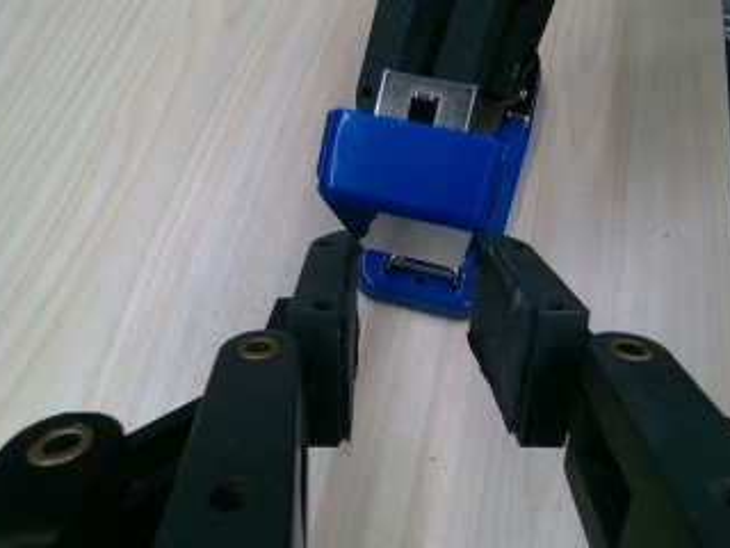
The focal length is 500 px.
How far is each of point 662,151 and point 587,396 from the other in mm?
181

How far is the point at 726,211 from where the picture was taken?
7.63 inches

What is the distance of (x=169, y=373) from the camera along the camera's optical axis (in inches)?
7.10

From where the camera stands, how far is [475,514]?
155mm

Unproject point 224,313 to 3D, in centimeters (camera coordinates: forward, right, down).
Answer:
(18.9, -5.3, 1.5)

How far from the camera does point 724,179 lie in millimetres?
200

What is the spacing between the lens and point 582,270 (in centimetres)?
18.7

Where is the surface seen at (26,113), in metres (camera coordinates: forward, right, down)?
(0.235, -0.157, -0.075)

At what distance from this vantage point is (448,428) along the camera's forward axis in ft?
0.546

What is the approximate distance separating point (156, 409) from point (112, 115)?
5.52 inches

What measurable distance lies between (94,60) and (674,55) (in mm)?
281

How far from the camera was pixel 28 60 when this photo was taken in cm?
24.9

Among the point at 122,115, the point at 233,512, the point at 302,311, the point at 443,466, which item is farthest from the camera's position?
the point at 122,115

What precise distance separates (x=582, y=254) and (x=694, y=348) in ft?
0.167

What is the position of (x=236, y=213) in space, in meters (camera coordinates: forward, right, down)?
(0.207, -0.053, -0.025)

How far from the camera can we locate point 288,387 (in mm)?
66

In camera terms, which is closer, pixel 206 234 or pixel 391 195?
pixel 391 195

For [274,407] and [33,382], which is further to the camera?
[33,382]

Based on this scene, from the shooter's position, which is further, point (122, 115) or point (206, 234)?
point (122, 115)

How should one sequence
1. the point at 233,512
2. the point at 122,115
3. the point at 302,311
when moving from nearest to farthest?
the point at 233,512 < the point at 302,311 < the point at 122,115

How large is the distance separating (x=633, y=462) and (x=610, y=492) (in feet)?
0.043

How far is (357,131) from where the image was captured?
0.080 metres

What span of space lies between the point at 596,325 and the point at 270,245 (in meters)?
0.128
